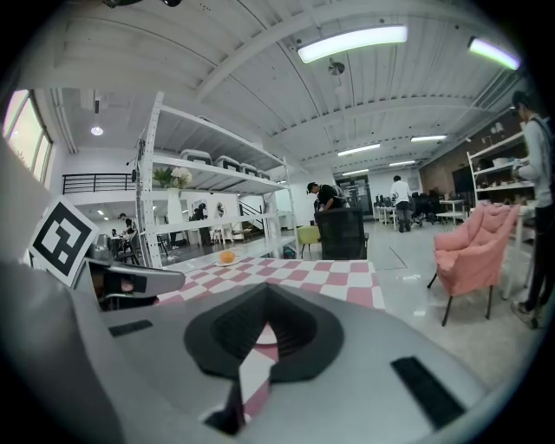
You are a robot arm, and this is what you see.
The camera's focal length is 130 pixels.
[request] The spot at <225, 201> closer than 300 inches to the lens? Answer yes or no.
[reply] Yes
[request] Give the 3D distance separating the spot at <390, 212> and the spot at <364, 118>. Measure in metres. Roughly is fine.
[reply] 3.69
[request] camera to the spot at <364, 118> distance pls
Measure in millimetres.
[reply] 2238
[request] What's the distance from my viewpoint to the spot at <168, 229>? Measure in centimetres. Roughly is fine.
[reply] 64
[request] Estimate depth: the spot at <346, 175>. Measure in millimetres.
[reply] 4923
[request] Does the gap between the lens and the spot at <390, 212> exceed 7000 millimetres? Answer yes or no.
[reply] No
